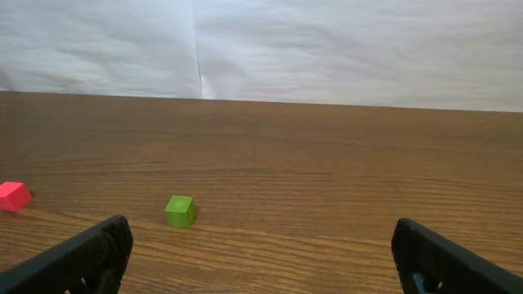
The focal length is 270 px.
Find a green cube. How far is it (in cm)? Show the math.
Position in the image: (181, 212)
Endpoints: (179, 226), (181, 196)
Span in the image = sqrt((181 - 179)**2 + (226 - 196)**2) = 30 px
Actual span ~ 3.5 cm
Distance from the camera = focal length * actual span / span in the image = 270 * 3.5 / 30 = 31.5 cm
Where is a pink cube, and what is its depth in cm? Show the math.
Position in the image: (15, 195)
Endpoints: (15, 182), (15, 210)
Span in the image = 210 - 182 = 28 px
Actual span ~ 3.6 cm
Distance from the camera = focal length * actual span / span in the image = 270 * 3.6 / 28 = 34.7 cm
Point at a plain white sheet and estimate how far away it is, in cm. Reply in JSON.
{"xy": [111, 47], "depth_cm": 62.4}
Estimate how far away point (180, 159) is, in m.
0.444
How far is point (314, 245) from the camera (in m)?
0.297
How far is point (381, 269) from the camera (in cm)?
27.1
